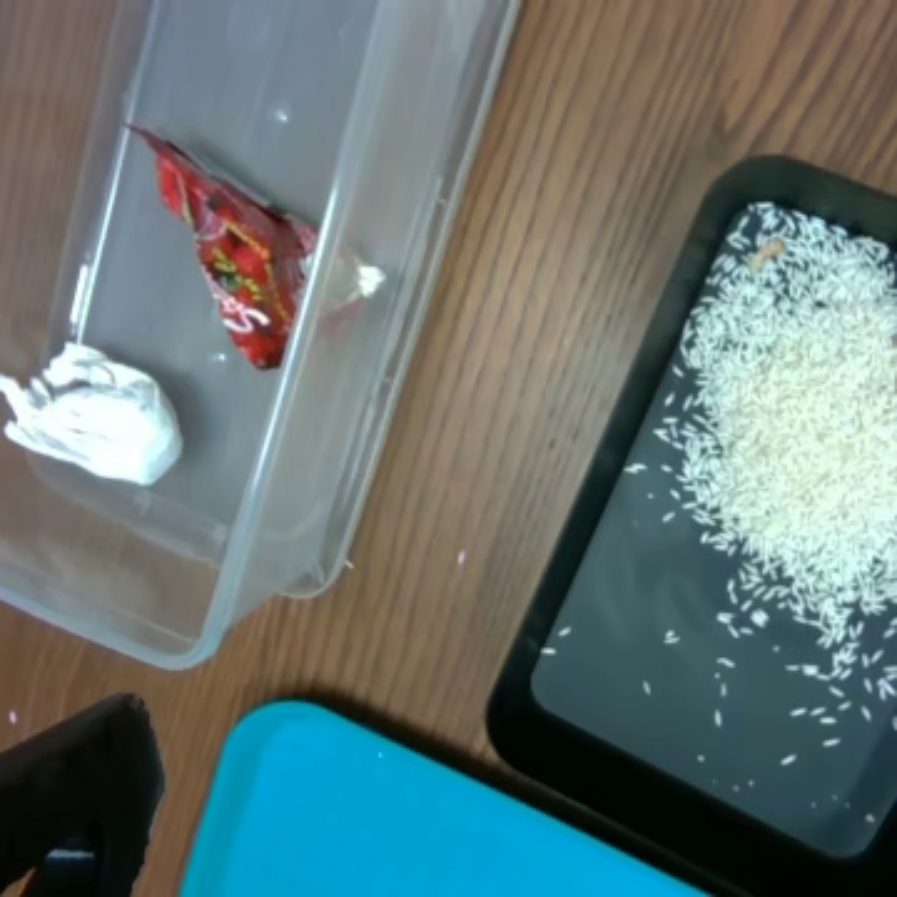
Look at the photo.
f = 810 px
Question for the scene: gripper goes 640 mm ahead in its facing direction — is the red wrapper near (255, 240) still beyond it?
no
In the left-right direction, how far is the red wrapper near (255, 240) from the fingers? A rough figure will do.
12 cm left
